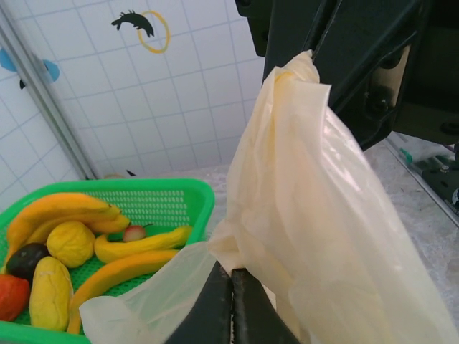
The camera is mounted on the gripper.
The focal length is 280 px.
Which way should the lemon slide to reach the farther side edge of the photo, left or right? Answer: right
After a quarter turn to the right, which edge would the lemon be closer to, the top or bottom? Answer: top
